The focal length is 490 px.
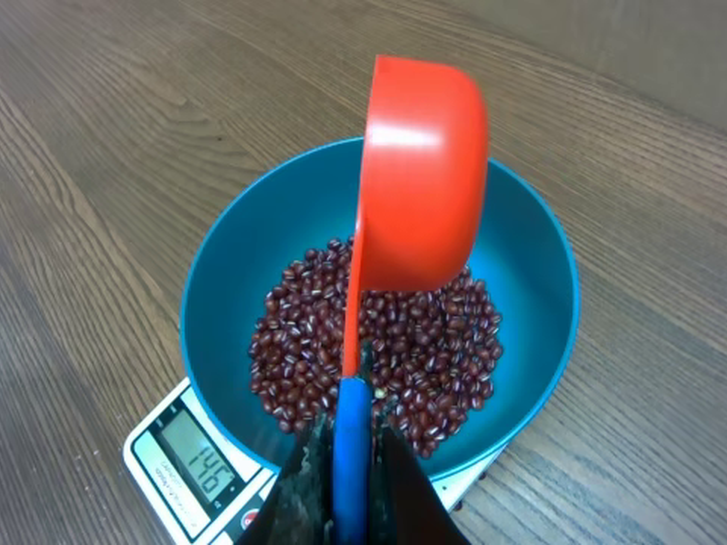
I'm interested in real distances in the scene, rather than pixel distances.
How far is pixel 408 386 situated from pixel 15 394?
265 millimetres

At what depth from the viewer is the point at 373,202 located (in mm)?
117

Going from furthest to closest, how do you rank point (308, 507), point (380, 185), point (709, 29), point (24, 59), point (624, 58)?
1. point (24, 59)
2. point (624, 58)
3. point (709, 29)
4. point (380, 185)
5. point (308, 507)

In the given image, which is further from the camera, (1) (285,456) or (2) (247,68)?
(2) (247,68)

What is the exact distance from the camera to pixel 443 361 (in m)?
0.241

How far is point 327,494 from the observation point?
70 mm

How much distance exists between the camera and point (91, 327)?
0.341 m

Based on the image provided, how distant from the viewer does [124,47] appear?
0.519 meters

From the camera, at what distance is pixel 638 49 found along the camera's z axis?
14.22 inches

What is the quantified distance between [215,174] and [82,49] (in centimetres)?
27.6

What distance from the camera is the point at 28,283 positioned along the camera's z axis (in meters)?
0.369

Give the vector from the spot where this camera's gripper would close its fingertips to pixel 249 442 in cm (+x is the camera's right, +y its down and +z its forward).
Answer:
(-4.4, 3.0, 9.2)

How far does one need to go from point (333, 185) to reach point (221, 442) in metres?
0.152

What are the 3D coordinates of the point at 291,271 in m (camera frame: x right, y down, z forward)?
(-0.040, 0.000, 0.278)

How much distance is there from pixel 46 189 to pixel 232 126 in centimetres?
16.8

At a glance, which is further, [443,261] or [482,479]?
[482,479]

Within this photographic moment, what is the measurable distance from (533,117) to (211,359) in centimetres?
30.8

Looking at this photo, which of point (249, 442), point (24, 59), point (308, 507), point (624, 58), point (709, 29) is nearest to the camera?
point (308, 507)

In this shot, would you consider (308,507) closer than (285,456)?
Yes

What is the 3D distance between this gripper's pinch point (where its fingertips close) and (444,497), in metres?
0.162

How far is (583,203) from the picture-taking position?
337mm

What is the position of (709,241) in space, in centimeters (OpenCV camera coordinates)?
(22.0, -2.0, 30.8)

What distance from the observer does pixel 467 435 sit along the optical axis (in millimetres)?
222

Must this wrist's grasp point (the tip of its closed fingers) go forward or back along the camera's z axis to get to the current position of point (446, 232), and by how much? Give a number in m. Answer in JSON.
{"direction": "forward", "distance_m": 0.027}

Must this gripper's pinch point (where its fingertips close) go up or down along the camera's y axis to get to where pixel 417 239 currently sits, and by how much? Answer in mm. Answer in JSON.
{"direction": "up", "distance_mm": 43}

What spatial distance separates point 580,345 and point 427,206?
0.209m

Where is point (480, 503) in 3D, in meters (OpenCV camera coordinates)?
(0.060, 0.118, 0.251)
